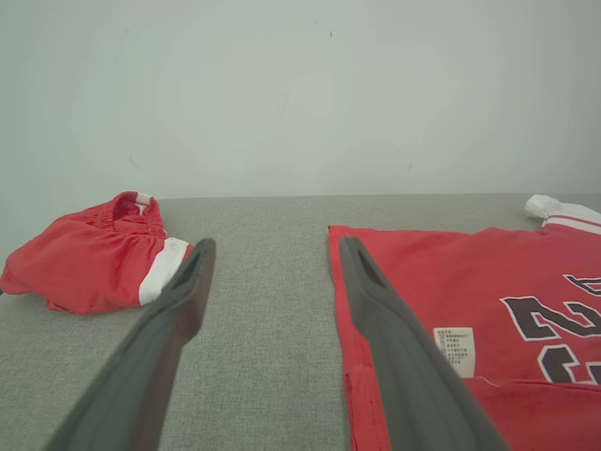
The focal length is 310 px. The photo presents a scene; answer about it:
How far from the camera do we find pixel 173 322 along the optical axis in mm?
73

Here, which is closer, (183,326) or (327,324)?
(183,326)

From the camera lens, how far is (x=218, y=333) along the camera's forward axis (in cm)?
23.6

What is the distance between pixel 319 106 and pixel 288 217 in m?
0.293

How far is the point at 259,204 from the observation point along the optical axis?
45.9 cm

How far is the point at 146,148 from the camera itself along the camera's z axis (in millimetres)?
601

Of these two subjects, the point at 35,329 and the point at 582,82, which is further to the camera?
the point at 582,82

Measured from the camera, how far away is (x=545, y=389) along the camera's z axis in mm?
204

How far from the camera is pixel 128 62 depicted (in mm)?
537

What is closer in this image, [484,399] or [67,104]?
[484,399]

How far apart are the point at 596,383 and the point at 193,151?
64.1cm

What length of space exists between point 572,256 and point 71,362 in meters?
0.489

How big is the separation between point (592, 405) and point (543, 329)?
62 millimetres

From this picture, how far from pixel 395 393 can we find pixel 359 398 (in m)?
0.141

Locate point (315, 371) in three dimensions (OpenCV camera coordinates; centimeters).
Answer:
(1.1, 10.4, 21.2)

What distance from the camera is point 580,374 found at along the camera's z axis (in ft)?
0.715

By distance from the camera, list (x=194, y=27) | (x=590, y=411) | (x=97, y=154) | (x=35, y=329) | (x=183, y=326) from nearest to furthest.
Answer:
(x=183, y=326)
(x=590, y=411)
(x=35, y=329)
(x=194, y=27)
(x=97, y=154)

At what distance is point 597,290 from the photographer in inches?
11.34

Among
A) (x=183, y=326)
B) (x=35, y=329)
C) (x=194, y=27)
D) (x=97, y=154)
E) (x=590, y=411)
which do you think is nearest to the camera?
(x=183, y=326)

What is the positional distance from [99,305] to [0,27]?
24.50 inches

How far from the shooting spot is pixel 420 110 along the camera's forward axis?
0.613 m

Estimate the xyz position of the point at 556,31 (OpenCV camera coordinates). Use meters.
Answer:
(0.466, -0.352, 0.573)

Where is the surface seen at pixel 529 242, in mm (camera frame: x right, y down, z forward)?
(252, 19, 346)
